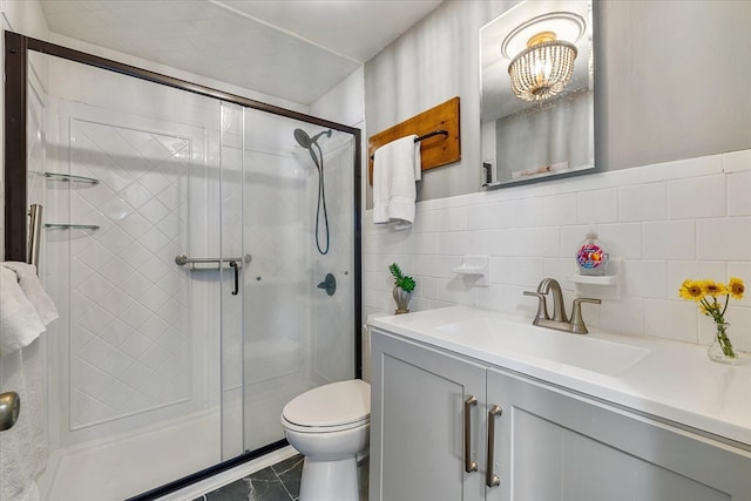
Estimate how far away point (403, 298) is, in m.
1.648
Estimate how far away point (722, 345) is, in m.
0.730
